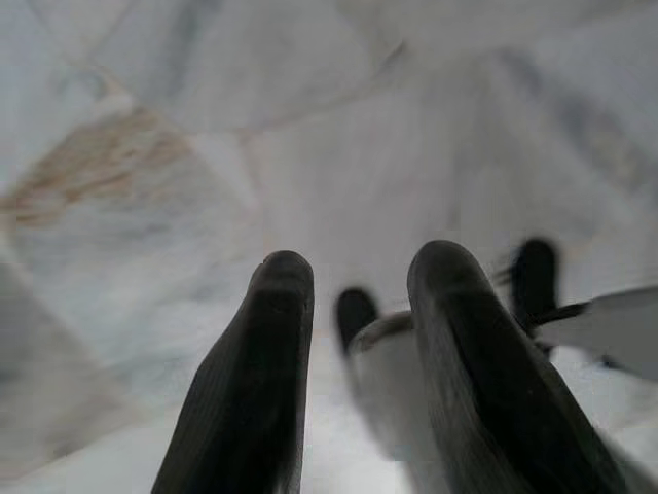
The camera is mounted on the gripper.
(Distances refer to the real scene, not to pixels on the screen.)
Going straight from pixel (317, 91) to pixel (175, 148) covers 22.3cm.
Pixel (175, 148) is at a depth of 60.1cm.
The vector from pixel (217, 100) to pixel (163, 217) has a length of 18.8cm.
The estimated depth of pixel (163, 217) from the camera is 60.5cm.
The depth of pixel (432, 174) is 62.0cm.
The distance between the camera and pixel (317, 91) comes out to 60.5cm.
